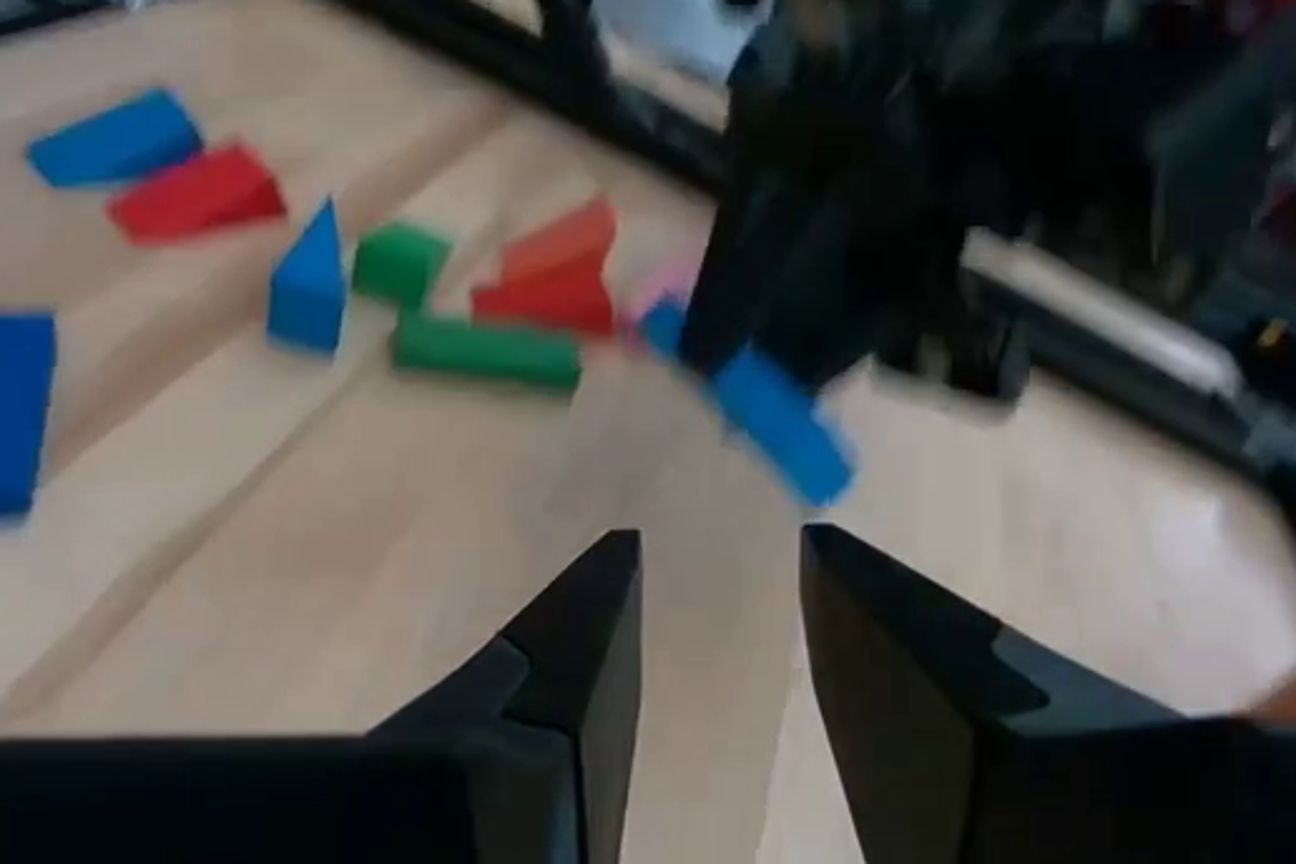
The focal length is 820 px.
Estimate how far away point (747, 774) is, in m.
0.256
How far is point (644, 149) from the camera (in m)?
0.502
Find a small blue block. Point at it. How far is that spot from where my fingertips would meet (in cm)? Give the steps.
Where the fingertips would meet: at (712, 558), depth: about 10.9 cm
Small blue block: at (139, 139), depth: about 32.7 cm
Forward = object depth - fingertip depth = 32.7 - 10.9 = 21.8 cm
Right of the fingertips: about -21.1 cm
Down from the fingertips: about -13.2 cm
Straight-line distance = sqrt(forward^2 + right^2 + down^2) = sqrt(21.8^2 + (-21.1)^2 + (-13.2)^2) = 33.1 cm
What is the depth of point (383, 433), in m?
0.293
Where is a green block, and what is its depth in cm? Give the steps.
Location: (403, 254)
Edges: (358, 250), (434, 275)
Apparent size = sqrt((434 - 358)^2 + (275 - 250)^2) = 80 px
Real size: about 3.2 cm
Depth = focal length * real size / apparent size = 820 * 3.2 / 80 = 32.8 cm
